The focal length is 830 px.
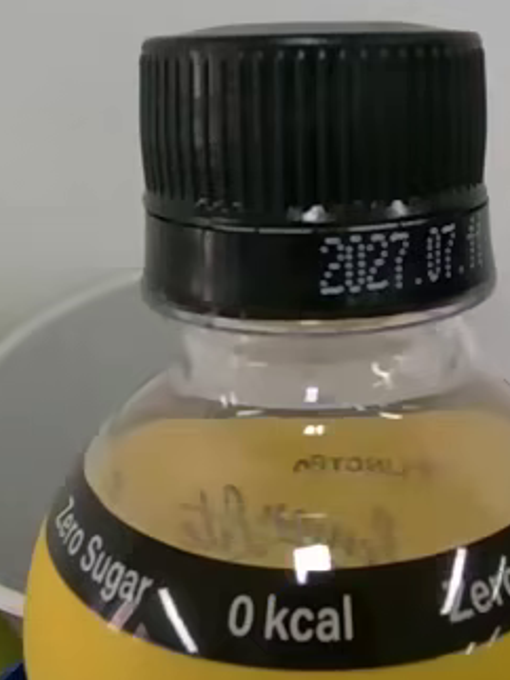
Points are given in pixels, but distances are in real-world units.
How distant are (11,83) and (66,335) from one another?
0.357 ft

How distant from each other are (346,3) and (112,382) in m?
0.196

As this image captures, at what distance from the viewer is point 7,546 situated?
318 millimetres

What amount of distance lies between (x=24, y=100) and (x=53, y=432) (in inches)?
5.59

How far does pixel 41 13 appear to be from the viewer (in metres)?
0.328

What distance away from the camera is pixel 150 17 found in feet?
1.076

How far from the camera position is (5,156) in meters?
0.363

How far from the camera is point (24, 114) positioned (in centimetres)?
35.2

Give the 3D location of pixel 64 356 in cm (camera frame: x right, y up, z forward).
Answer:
(-8.4, -0.7, 37.7)

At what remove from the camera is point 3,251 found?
0.390 m

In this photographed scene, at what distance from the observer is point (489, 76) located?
0.338 metres

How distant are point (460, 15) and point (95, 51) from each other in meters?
0.146

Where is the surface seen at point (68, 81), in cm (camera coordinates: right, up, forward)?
(-7.5, 10.5, 34.3)

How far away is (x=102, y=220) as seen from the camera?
379 millimetres
